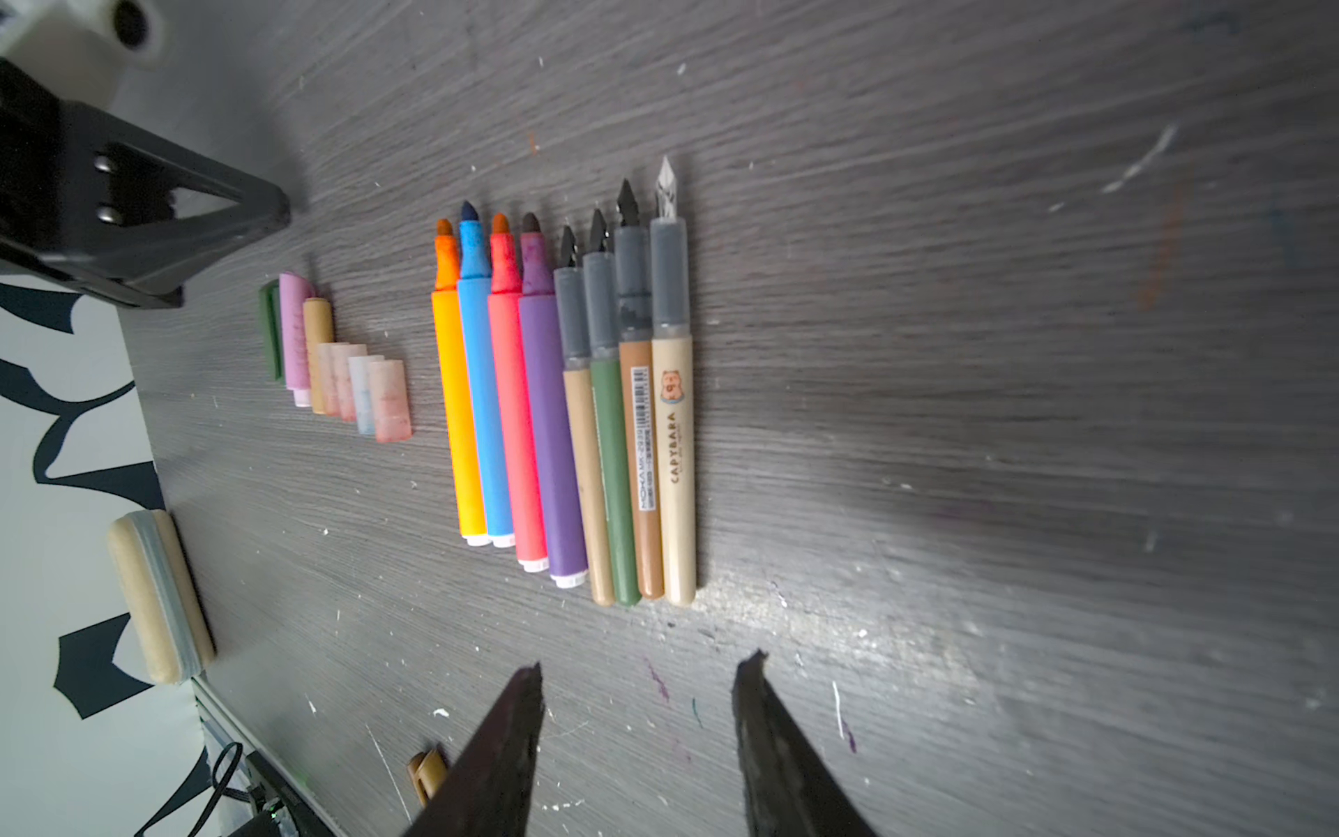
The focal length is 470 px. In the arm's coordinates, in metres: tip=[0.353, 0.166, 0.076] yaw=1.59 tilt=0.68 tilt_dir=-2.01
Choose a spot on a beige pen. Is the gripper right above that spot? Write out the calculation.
Beige pen: at (671, 329)
Where the gripper would land: (753, 569)
Error right in the picture ≈ -0.022 m
Error up in the picture ≈ 0.067 m
Picture right, in the arm's axes = (cos(yaw), sin(yaw)) = (cos(1.59), sin(1.59)) = (-0.019, 1.000)
Picture up, in the arm's axes = (-sin(yaw), cos(yaw)) = (-1.000, -0.019)
Move = error right · picture right + error up · picture up = -0.022 · (-0.019, 1.000) + 0.067 · (-1.000, -0.019) = (-0.067, -0.023) m
New position = tip + move = (0.353, 0.166) + (-0.067, -0.023) = (0.286, 0.143) m
Length of the move = √((-0.067)² + (-0.023)²) = 0.071 m
Lined up (within 0.02 m)? 0.071 ≥ 0.02, so no
